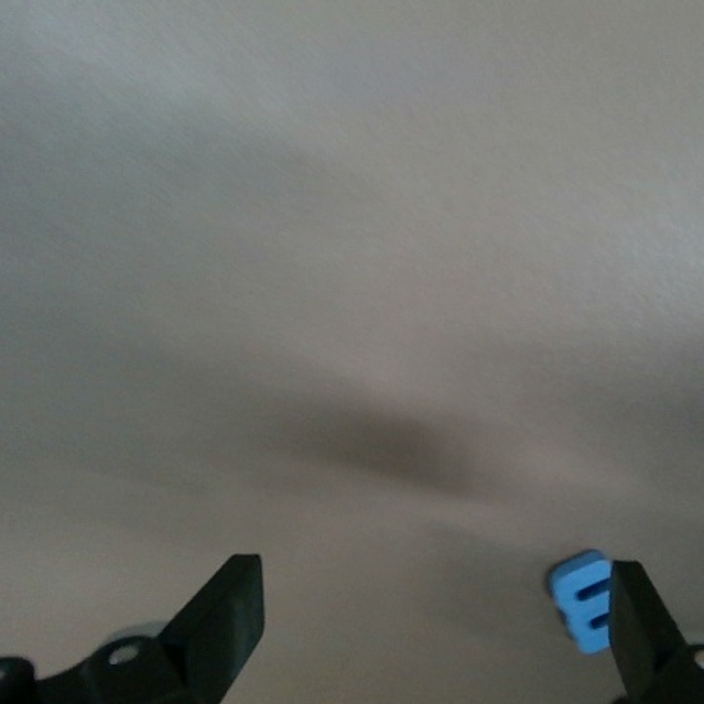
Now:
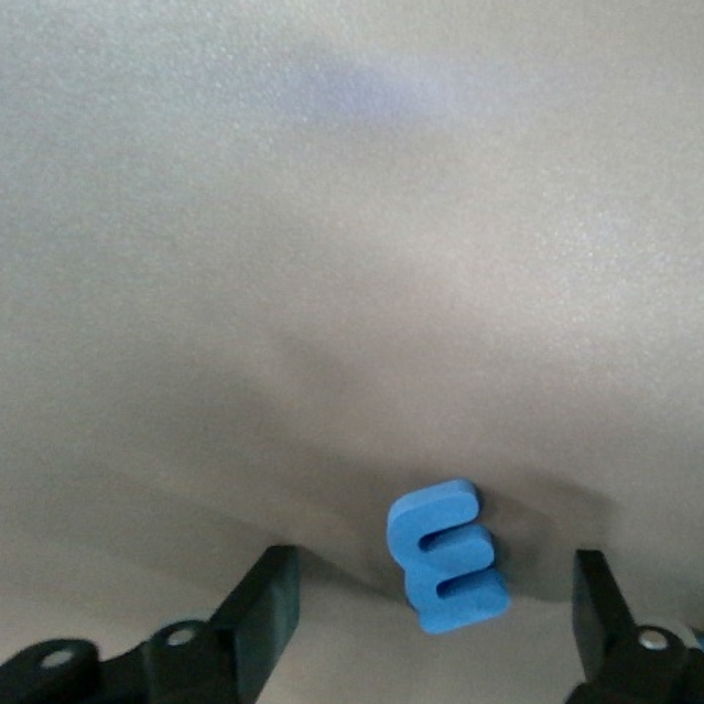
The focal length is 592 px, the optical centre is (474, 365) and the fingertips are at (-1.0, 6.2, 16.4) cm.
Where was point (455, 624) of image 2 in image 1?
[602, 646]
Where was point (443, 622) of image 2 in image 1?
[594, 645]
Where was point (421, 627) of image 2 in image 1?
[578, 649]
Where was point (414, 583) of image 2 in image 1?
[574, 621]
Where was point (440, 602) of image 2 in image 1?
[592, 632]
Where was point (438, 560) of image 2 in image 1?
[590, 605]
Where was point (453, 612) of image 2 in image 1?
[602, 637]
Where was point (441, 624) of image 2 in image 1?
[593, 646]
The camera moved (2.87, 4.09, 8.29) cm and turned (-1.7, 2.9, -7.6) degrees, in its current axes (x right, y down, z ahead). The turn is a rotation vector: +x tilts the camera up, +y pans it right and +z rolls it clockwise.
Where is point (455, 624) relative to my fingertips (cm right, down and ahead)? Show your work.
In image 1: (602, 646)
Lens distortion: small
Without the rotation = (602, 646) rotated by (1.7, -2.9, 7.6) degrees = (533, 635)
Parallax in x = 533 - 455 = 78 px
Pixels from centre = 533 - 474 = 59 px
Depth = (focal length * move right - pixels from centre * move ahead) / parallax = (592 * 2.87 - 59 * 8.29) / 78 = (1699.04 - 489.11) / 78 = 1209.93 / 78 = 15.5 cm
Right of the camera = (x - centre x) * depth / focal length = (455 - 474) * 15.5 / 592 = -0.5 cm
Down from the camera = (y - centre y) * depth / focal length = (624 - 365) * 15.5 / 592 = 6.8 cm
From the fingertips = (right, down, depth) - fingertips = (-0.5, 6.8, 15.5) - (-1.0, 6.2, 16.4) = (0.5, 0.6, -0.9) cm
Between the fingers? yes
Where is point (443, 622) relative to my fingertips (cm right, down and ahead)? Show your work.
In image 1: (594, 645)
Lens distortion: small
Without the rotation = (594, 645) rotated by (1.7, -2.9, 7.6) degrees = (526, 633)
Parallax in x = 526 - 443 = 83 px
Pixels from centre = 526 - 474 = 52 px
Depth = (focal length * move right - pixels from centre * move ahead) / parallax = (592 * 2.87 - 52 * 8.29) / 83 = (1699.04 - 431.08) / 83 = 1267.96 / 83 = 15.3 cm
Right of the camera = (x - centre x) * depth / focal length = (443 - 474) * 15.3 / 592 = -0.8 cm
Down from the camera = (y - centre y) * depth / focal length = (622 - 365) * 15.3 / 592 = 6.6 cm
From the fingertips = (right, down, depth) - fingertips = (-0.8, 6.6, 15.3) - (-1.0, 6.2, 16.4) = (0.2, 0.4, -1.1) cm
Between the fingers? yes
